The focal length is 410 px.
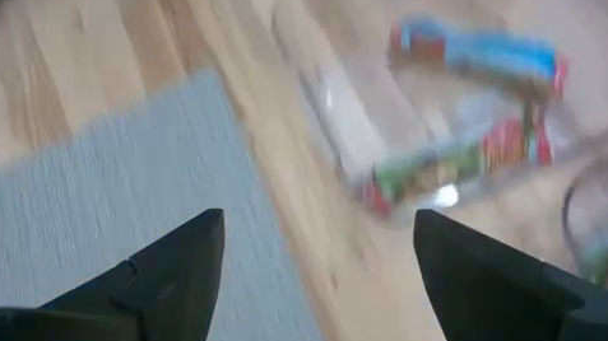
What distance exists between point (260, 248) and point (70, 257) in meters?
0.18

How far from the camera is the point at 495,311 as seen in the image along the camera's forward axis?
7.5 cm

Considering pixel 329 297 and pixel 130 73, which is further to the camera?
pixel 130 73

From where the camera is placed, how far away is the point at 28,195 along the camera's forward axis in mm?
394

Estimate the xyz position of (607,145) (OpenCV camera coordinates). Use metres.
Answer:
(0.222, -0.019, 0.313)

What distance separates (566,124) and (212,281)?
12.65 inches

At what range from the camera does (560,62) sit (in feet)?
1.08

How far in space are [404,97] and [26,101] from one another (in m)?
0.39

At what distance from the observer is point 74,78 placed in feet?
1.37

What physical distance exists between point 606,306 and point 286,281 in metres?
0.28

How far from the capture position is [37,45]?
0.44 m

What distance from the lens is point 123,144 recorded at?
1.270 ft

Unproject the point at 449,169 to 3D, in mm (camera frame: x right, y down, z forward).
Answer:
(111, -1, 323)

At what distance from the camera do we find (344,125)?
13.78 inches

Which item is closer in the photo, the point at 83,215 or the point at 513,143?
the point at 513,143

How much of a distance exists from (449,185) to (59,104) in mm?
387

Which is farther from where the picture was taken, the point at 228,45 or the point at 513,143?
the point at 228,45

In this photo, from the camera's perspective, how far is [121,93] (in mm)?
402

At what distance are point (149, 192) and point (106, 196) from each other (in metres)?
0.04

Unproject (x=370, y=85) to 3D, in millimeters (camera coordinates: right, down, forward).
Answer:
(56, -73, 354)

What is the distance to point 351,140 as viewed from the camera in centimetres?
34.6
